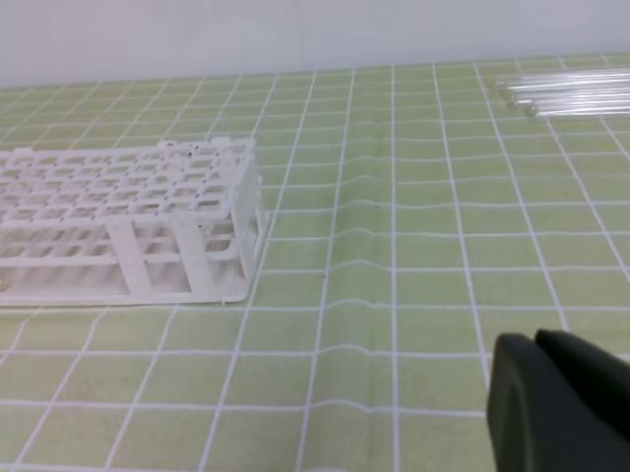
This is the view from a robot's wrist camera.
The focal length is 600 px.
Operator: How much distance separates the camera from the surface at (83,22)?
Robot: It's roughly 691 mm from the lens.
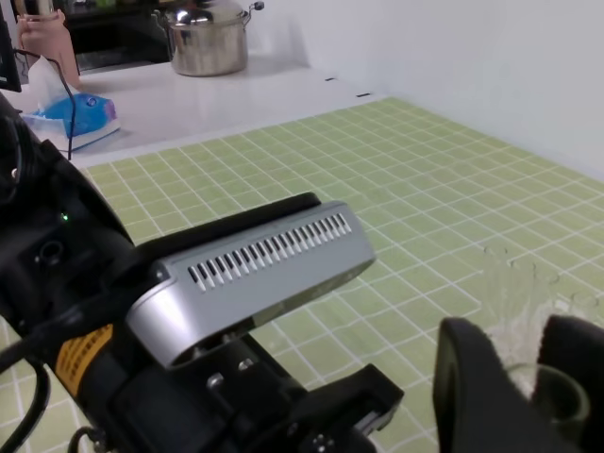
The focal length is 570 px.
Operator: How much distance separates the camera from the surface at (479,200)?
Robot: It's roughly 762 mm from the lens.
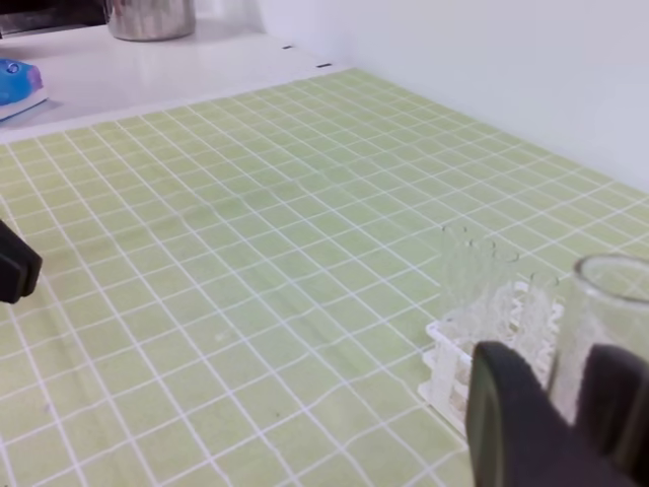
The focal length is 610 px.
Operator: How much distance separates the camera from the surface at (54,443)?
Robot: It's roughly 419 mm from the lens.
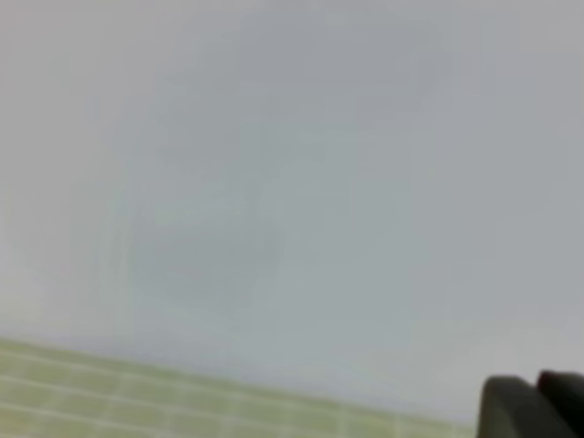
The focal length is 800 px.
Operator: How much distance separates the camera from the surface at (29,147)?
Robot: It's roughly 647 mm from the lens.
